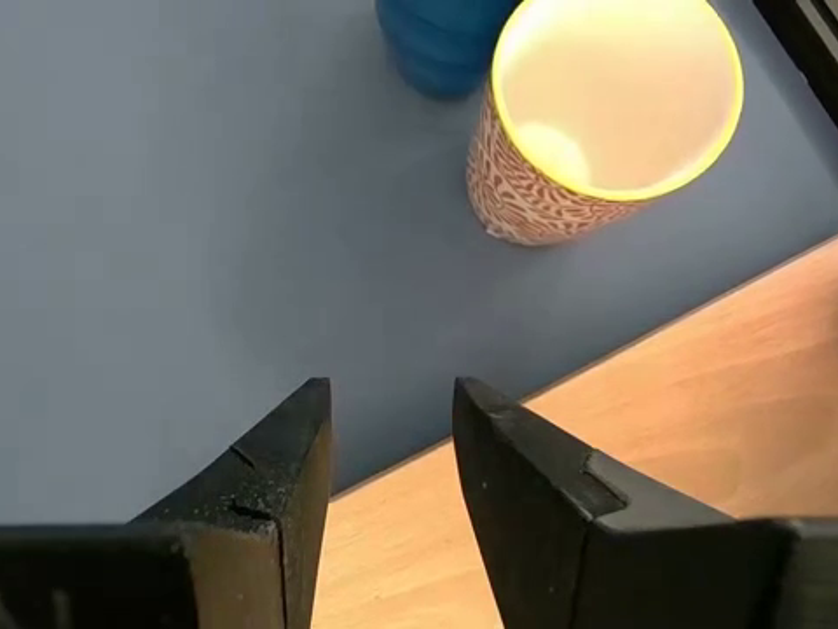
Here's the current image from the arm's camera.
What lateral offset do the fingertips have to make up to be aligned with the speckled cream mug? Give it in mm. right 102 mm
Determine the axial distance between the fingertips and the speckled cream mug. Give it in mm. 169 mm
